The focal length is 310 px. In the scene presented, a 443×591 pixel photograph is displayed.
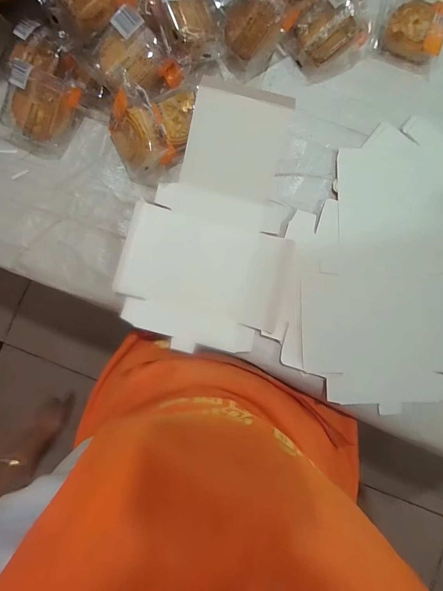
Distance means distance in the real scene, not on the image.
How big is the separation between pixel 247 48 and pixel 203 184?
191mm

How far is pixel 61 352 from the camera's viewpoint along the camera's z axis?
1044 mm

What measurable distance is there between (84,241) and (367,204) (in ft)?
1.315

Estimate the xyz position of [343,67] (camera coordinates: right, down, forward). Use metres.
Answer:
(0.180, -0.335, 0.412)

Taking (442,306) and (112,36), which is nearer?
(112,36)

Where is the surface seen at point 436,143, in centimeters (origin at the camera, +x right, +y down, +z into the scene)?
(30.4, -21.8, 42.3)

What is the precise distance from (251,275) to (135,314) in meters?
0.167

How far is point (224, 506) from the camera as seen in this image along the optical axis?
20.1 centimetres

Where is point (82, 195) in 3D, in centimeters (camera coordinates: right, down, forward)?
(-20.0, -14.7, 42.0)

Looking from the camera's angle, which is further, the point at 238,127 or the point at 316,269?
the point at 316,269

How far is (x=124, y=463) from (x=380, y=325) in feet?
1.203

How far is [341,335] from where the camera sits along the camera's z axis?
0.443 meters

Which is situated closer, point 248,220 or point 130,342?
point 248,220

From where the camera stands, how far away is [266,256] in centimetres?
43.2

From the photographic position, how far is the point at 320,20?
1.191 ft

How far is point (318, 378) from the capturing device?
442 mm

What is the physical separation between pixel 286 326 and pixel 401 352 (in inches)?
6.20

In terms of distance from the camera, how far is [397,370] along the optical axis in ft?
1.473

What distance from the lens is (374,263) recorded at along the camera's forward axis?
435mm

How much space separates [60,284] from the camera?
0.433 metres

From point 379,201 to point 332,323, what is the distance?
182 mm
